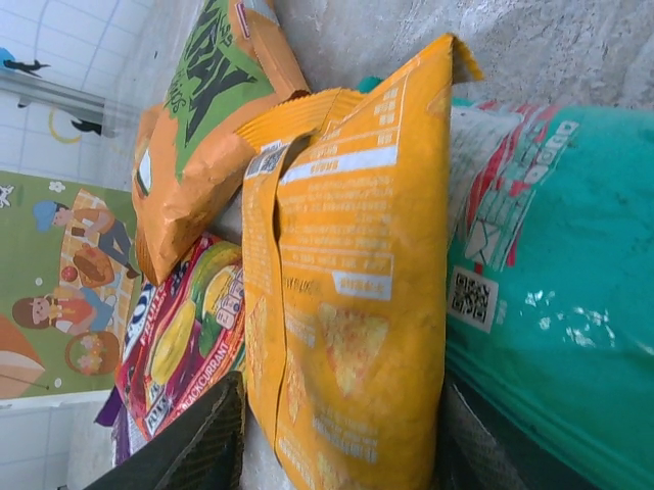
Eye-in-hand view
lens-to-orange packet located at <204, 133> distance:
20cm
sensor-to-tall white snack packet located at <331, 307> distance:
not visible
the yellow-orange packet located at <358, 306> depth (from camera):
9cm
